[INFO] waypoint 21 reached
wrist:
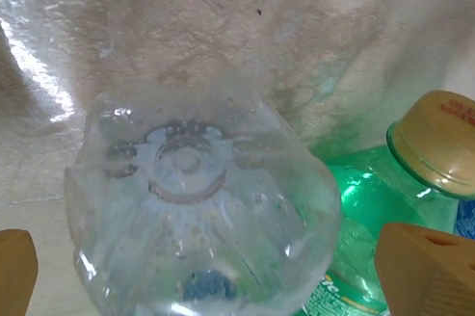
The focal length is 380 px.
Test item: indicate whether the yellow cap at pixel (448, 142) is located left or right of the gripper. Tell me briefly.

Right, as far as I can tell.

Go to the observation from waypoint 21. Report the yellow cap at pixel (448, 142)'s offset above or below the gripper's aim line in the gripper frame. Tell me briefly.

Jog 1.5cm up.

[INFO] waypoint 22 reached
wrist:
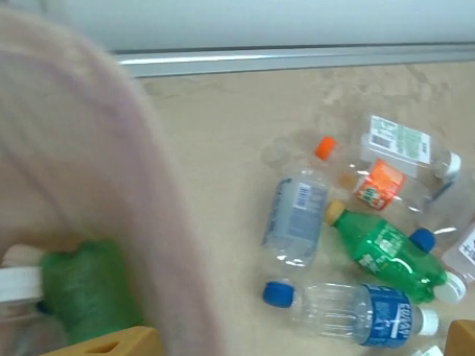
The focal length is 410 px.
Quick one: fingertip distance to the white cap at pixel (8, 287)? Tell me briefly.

The fingertips are 25.0cm from the white cap at pixel (8, 287).

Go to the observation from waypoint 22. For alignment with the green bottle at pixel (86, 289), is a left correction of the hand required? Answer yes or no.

yes

